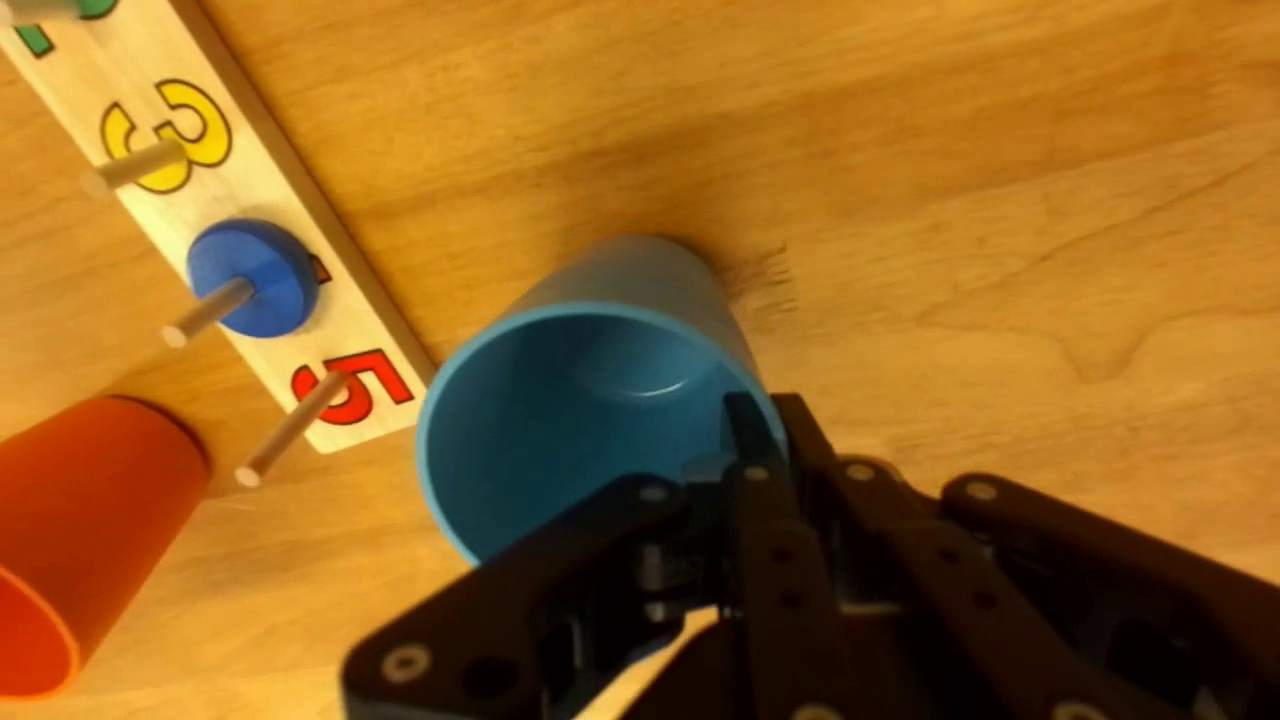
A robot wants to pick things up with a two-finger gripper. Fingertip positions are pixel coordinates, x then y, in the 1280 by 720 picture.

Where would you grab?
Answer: [[179, 194], [313, 360]]

